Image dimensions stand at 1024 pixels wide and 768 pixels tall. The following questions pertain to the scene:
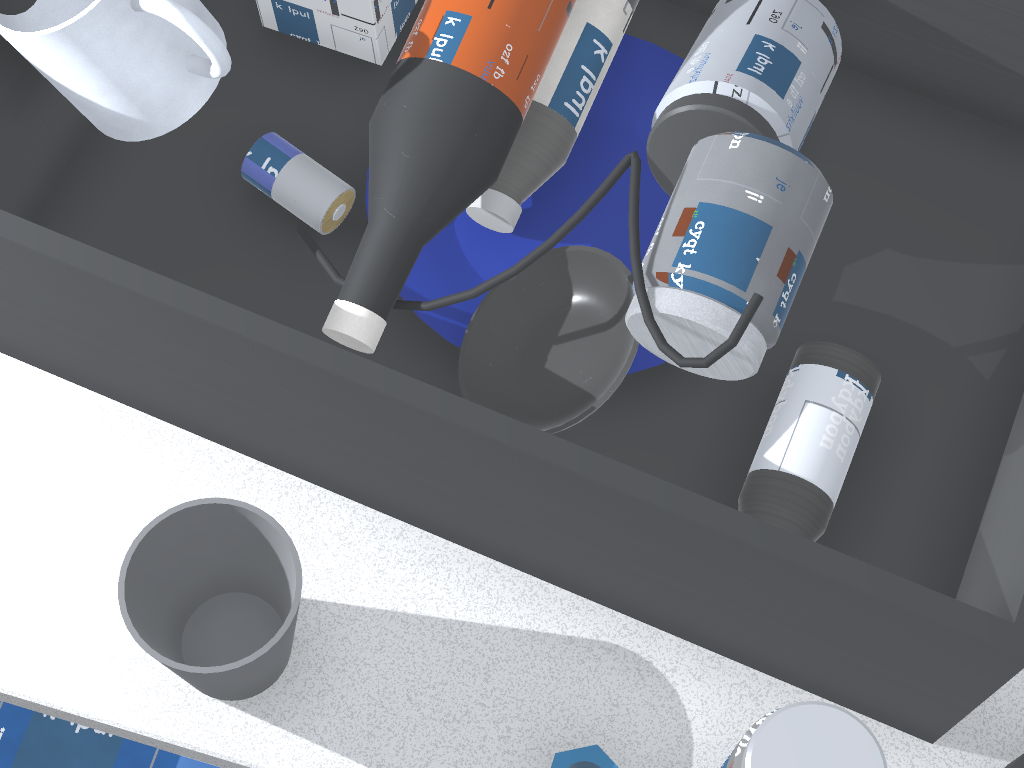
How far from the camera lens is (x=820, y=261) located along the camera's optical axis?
1026mm

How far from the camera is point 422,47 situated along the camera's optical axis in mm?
917

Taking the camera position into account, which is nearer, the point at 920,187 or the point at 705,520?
the point at 705,520

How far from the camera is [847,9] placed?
3.400ft

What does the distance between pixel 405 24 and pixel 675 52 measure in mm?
171

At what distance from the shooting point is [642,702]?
3.004ft

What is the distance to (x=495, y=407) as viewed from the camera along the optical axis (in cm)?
94.3

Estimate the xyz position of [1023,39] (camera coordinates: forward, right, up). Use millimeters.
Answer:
(997, 297, 200)

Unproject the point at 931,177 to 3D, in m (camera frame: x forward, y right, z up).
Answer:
(1.054, 0.257, 0.127)

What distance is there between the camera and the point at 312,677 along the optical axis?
0.914 metres

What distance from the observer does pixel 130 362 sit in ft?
2.974

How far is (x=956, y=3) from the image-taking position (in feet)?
3.261

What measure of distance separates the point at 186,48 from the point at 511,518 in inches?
11.79

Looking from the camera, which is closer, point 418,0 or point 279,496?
point 279,496

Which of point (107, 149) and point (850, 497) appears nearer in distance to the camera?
point (850, 497)

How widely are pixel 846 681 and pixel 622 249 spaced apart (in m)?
0.290

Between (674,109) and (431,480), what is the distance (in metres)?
0.241
